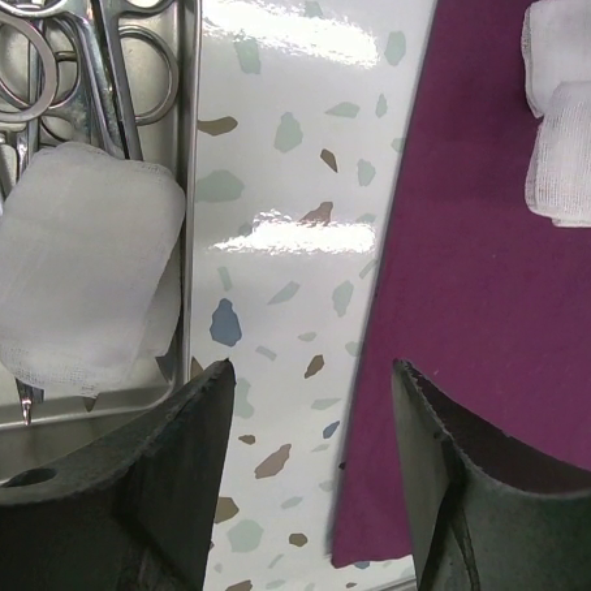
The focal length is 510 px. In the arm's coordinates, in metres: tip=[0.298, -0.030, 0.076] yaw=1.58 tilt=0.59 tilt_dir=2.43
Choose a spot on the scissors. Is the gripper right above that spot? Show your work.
Scissors: at (89, 1)
Spot straight below the gripper: (252, 283)
Gap right in the picture: about -0.044 m
Gap up in the picture: about 0.095 m
Picture right, in the arm's axes = (cos(yaw), sin(yaw)) = (cos(1.58), sin(1.58)) = (-0.009, 1.000)
Picture up, in the arm's axes = (-sin(yaw), cos(yaw)) = (-1.000, -0.009)
Move = gap right * picture right + gap up * picture up = -0.044 * (-0.009, 1.000) + 0.095 * (-1.000, -0.009) = (-0.095, -0.045) m
Target = tip + move = (0.298, -0.030) + (-0.095, -0.045) = (0.203, -0.075) m
Length of the move = sqrt((-0.095)^2 + (-0.045)^2) = 0.105 m
Lined up (within 0.02 m)? 0.105 >= 0.02, so no
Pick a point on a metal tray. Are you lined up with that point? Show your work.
Metal tray: at (1, 448)
Spot straight below the gripper: (252, 283)
Gap right in the picture: about -0.095 m
Gap up in the picture: about -0.044 m
Picture right, in the arm's axes = (cos(yaw), sin(yaw)) = (cos(1.58), sin(1.58)) = (-0.009, 1.000)
Picture up, in the arm's axes = (-sin(yaw), cos(yaw)) = (-1.000, -0.009)
Move = gap right * picture right + gap up * picture up = -0.095 * (-0.009, 1.000) + (-0.044) * (-1.000, -0.009) = (0.045, -0.095) m
Target = tip + move = (0.298, -0.030) + (0.045, -0.095) = (0.343, -0.125) m
Length of the move = sqrt(0.045^2 + (-0.095)^2) = 0.105 m
Lined up (within 0.02 m)? 0.105 >= 0.02, so no
